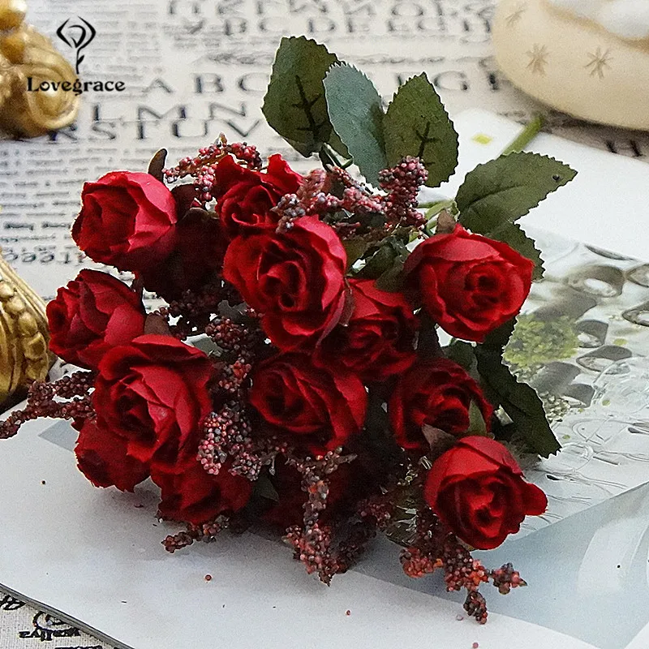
Operator: I want to know how far the brown berry sprig @ (315,505) is from the camera. No need to be exact.
Robot: 450mm
Operator: I want to know how far the red silk rose @ (291,280) is from the camera. No need to be exact.
Robot: 423mm
Operator: I want to know how far the red rose bud @ (469,281) is from the camera. No need to be exact.
Robot: 433mm
Operator: I want to know how far the serrated green leaf @ (510,198) is from the camera. No need to be exact.
Robot: 472mm
Operator: How wide does the red silk rose @ (291,280) measure? No need to be exact.
Robot: 33mm
Operator: How much jaw opening does the red rose bud @ (469,281) require? No need to be exact.
Robot: 35mm
